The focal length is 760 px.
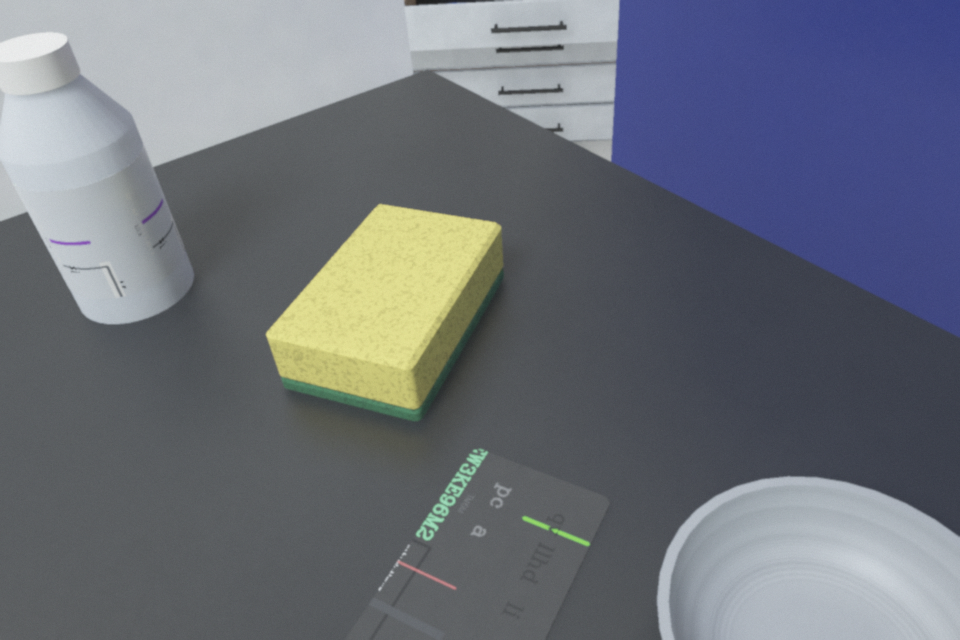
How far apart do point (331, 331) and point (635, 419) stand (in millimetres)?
121

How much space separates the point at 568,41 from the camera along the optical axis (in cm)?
161.5

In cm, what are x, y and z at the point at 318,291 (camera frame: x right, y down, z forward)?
(-6.6, -1.2, 31.1)

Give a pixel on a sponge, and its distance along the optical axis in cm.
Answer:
[390,311], 29.8 cm

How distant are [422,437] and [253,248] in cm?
16.4

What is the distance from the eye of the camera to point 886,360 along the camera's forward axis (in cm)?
30.3

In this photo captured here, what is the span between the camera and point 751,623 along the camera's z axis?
221 millimetres

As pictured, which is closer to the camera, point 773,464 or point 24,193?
point 773,464

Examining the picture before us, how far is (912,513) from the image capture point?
22.0 centimetres

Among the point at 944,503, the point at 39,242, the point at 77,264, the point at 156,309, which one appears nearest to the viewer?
the point at 944,503

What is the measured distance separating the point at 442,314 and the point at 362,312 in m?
0.032

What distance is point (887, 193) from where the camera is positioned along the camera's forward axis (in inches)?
20.97

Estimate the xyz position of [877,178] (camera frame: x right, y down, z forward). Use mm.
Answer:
(281, -100, 534)

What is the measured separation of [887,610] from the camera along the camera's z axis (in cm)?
22.0

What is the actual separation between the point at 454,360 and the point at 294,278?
0.342 feet

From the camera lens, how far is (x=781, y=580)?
230 millimetres

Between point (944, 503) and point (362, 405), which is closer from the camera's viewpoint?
point (944, 503)

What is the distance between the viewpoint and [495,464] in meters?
0.275
